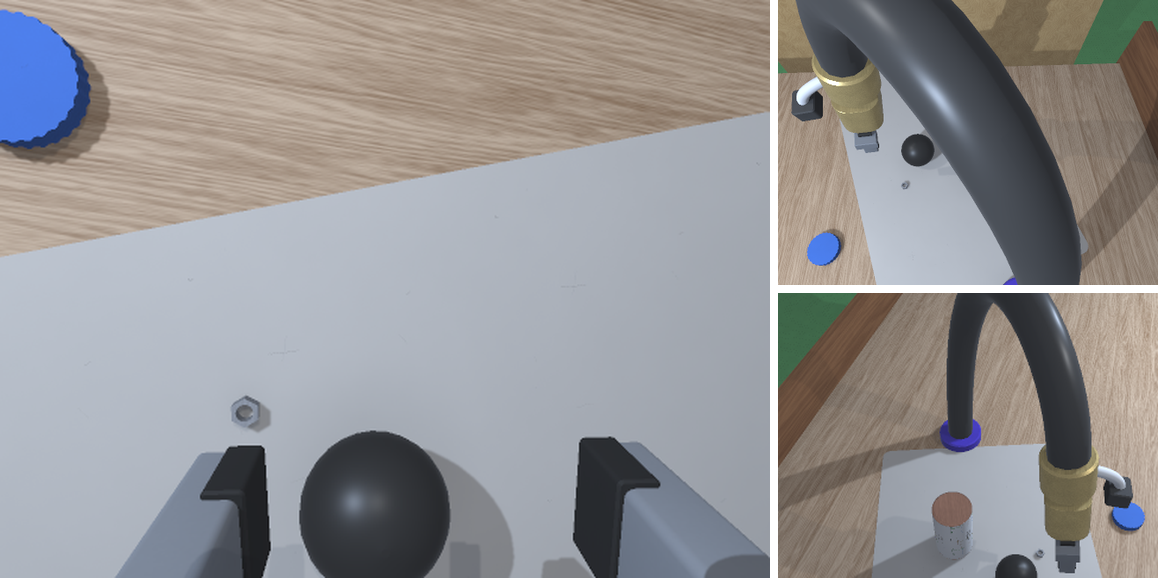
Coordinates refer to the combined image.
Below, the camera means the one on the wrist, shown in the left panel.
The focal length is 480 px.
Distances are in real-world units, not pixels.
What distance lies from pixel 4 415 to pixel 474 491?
0.241 m

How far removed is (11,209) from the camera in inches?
8.94

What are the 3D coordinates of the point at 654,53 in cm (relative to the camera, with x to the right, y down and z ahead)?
(15.2, -13.2, 26.8)

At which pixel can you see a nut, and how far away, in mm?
(239, 417), 242 mm

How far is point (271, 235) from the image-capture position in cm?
24.3

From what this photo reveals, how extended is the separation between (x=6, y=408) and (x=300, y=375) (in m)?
0.140

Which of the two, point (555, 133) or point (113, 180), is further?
point (555, 133)

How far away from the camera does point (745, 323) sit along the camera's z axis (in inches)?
11.15

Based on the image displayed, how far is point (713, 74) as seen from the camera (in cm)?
27.4

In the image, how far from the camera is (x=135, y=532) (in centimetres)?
24.1

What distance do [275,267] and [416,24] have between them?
0.479 feet

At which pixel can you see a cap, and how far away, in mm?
[38, 83], 215 mm

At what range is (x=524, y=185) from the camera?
0.855ft

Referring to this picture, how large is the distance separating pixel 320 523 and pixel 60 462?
139mm

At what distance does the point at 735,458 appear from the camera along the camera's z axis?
0.287m

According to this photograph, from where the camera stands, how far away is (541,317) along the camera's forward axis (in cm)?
26.5

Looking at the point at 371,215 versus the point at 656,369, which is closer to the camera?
the point at 371,215

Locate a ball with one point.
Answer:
(375, 509)

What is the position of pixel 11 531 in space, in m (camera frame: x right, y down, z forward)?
(-0.182, 0.118, 0.233)

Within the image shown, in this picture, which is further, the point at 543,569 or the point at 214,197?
the point at 543,569
